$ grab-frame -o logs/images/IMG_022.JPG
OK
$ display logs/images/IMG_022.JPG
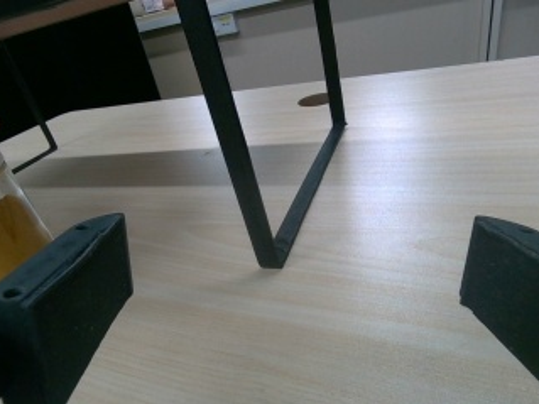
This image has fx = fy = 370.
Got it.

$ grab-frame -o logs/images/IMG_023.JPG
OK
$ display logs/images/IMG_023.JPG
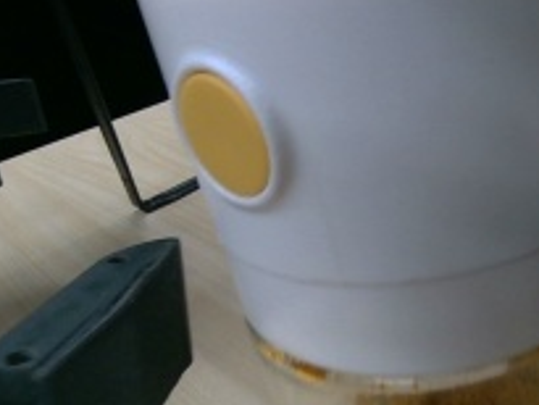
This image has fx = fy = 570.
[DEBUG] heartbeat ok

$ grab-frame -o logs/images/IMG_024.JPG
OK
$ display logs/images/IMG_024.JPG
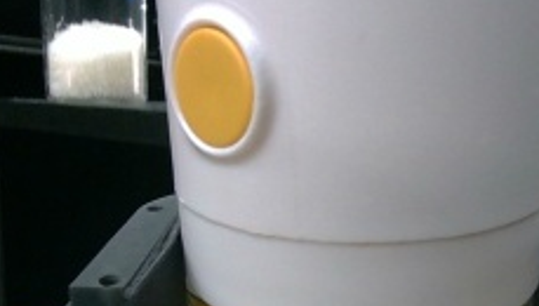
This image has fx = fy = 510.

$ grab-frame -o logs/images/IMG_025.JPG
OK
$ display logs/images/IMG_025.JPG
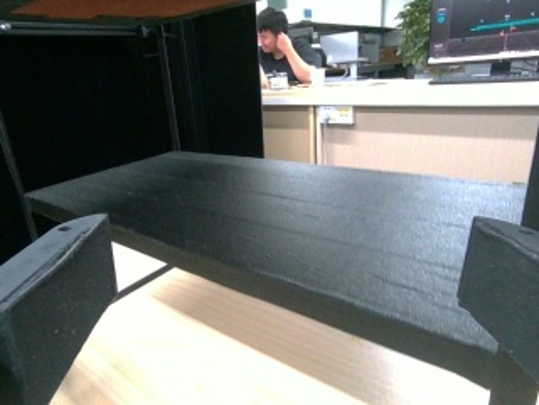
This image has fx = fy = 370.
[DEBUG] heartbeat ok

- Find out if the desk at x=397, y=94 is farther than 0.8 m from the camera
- Yes
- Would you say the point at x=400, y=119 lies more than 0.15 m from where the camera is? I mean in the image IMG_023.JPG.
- No
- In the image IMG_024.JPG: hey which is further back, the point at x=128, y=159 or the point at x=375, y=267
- The point at x=128, y=159
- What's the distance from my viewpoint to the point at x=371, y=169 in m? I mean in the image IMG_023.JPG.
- 0.067 m
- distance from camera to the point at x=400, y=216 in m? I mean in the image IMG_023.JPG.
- 0.069 m
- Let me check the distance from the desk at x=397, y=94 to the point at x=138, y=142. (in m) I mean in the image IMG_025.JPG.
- 0.969 m
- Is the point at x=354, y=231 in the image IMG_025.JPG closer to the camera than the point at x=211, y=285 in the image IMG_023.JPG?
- Yes
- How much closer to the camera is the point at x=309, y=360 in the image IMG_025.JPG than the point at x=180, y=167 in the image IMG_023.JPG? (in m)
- 0.099 m
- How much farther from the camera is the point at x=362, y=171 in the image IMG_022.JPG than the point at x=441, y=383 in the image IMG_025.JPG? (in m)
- 0.053 m
